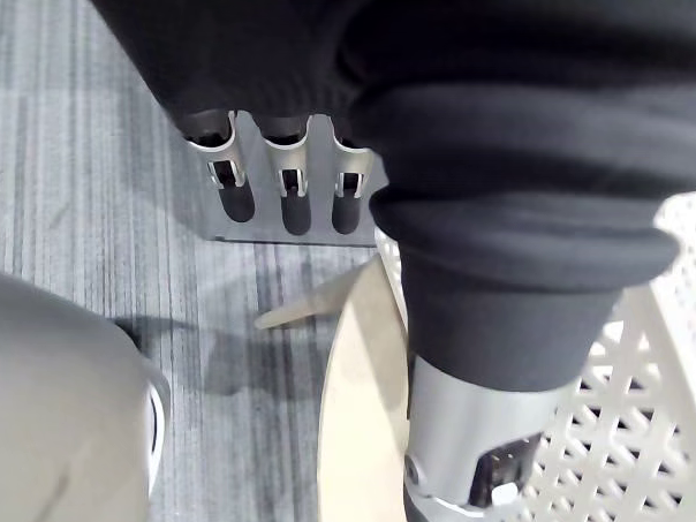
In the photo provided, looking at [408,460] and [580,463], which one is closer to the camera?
[408,460]

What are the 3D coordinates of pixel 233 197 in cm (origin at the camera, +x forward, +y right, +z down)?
(16.6, -5.3, -2.9)

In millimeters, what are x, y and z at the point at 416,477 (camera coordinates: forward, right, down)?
(92, 19, 59)

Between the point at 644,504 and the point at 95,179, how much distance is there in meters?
0.701

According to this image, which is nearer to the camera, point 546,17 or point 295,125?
point 546,17

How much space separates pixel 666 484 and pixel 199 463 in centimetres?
56.5

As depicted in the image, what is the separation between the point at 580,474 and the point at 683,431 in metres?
0.050

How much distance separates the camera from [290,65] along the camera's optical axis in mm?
63

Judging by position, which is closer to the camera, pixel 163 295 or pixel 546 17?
pixel 546 17

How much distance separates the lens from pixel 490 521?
0.088 meters

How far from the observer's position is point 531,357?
0.207 ft

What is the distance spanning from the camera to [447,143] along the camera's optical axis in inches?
2.03

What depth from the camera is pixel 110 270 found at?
1.765 feet

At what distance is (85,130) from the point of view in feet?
1.882

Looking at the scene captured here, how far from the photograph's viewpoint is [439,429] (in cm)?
8.0

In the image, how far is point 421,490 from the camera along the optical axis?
3.59 inches

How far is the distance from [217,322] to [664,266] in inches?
23.15

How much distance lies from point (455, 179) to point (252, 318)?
0.577 m

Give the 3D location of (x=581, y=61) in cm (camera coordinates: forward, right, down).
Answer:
(4.1, 2.8, -2.4)

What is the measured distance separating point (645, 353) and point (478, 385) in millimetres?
85

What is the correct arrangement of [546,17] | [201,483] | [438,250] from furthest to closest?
[201,483] > [438,250] > [546,17]

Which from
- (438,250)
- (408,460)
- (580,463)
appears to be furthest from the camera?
(580,463)

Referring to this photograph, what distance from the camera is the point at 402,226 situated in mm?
65
